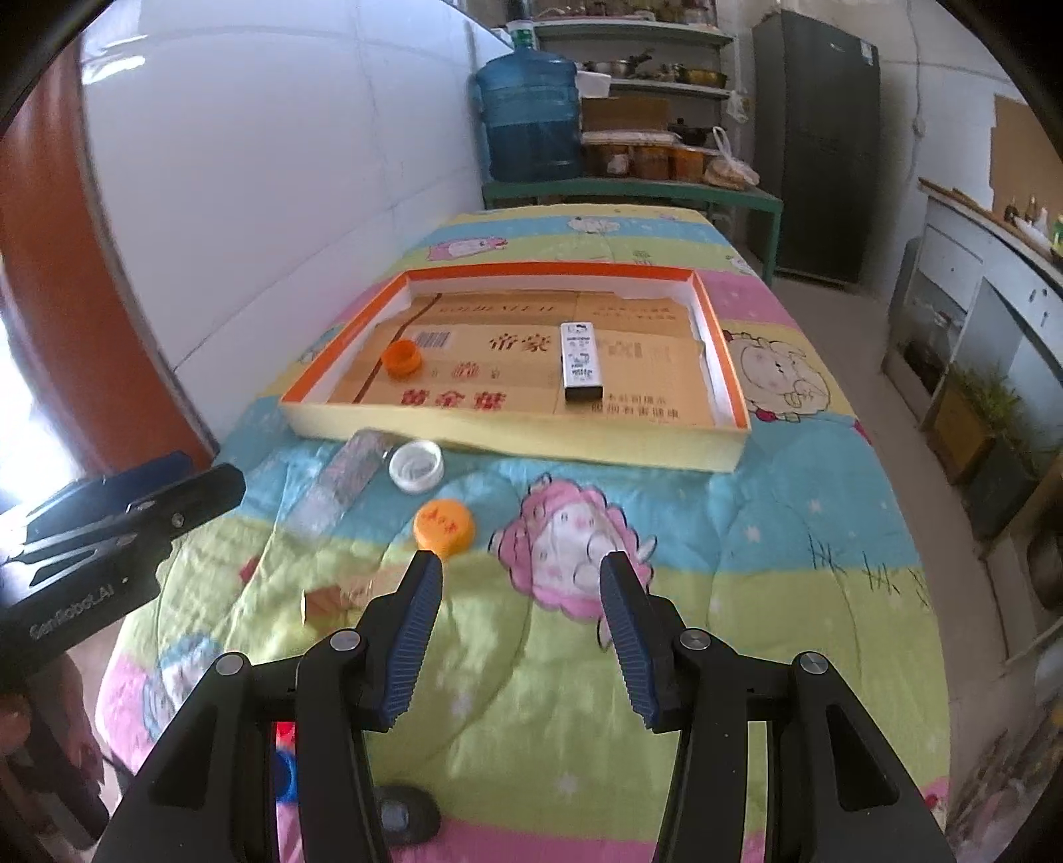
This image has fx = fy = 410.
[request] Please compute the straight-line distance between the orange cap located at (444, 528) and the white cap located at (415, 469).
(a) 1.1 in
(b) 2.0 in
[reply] (b)
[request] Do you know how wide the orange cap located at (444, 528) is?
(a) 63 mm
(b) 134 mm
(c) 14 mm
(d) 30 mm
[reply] (d)
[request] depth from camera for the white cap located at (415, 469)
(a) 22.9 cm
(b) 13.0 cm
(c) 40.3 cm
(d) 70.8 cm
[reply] (a)
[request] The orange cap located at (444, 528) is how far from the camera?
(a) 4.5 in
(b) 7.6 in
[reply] (b)
